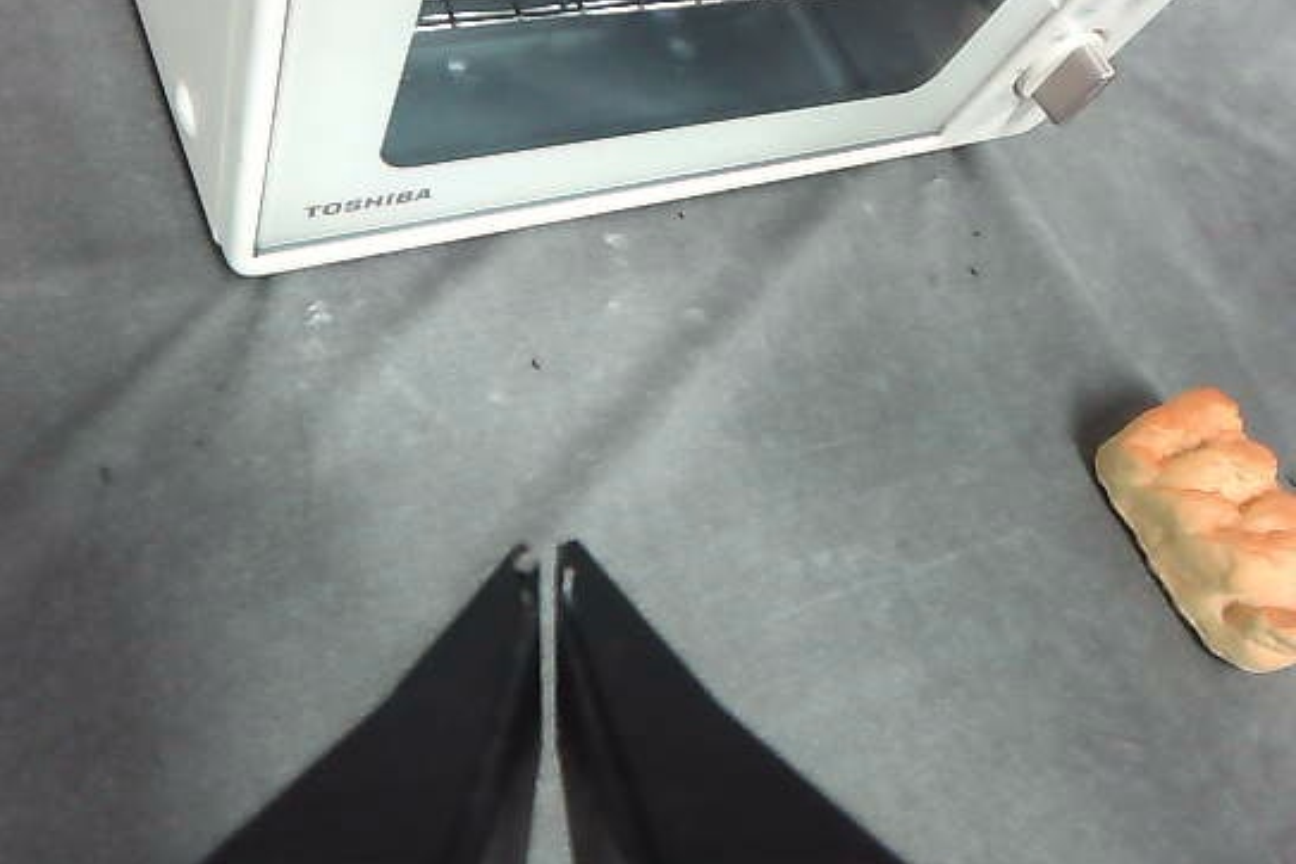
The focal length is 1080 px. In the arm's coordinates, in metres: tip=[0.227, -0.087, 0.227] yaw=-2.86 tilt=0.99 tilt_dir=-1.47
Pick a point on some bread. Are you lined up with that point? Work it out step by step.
Bread: at (1187, 480)
Going straight down, the gripper lands at: (358, 838)
Error right in the image ≈ 0.291 m
Error up in the image ≈ 0.126 m
Image right, in the arm's axes = (cos(yaw), sin(yaw)) = (cos(-2.86), sin(-2.86)) = (-0.961, -0.278)
Image up, in the arm's axes = (-sin(yaw), cos(yaw)) = (0.278, -0.961)
Move = error right × image right + error up × image up = 0.291 × (-0.961, -0.278) + 0.126 × (0.278, -0.961) = (-0.245, -0.202) m
Goal = tip + move = (0.227, -0.087) + (-0.245, -0.202) = (-0.018, -0.289) m
Length of the move = √((-0.245)² + (-0.202)²) = 0.318 m
Lined up (within 0.02 m)? 0.318 ≥ 0.02, so no
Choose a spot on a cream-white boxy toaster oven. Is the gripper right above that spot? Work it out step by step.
Cream-white boxy toaster oven: at (545, 29)
Going straight down, the gripper lands at: (358, 838)
Error right in the image ≈ 0.039 m
Error up in the image ≈ 0.274 m
Image right, in the arm's axes = (cos(yaw), sin(yaw)) = (cos(-2.86), sin(-2.86)) = (-0.961, -0.278)
Image up, in the arm's axes = (-sin(yaw), cos(yaw)) = (0.278, -0.961)
Move = error right × image right + error up × image up = 0.039 × (-0.961, -0.278) + 0.274 × (0.278, -0.961) = (0.039, -0.274) m
Goal = tip + move = (0.227, -0.087) + (0.039, -0.274) = (0.266, -0.361) m
Length of the move = √(0.039² + (-0.274)²) = 0.277 m
Lined up (within 0.02 m)? 0.277 ≥ 0.02, so no
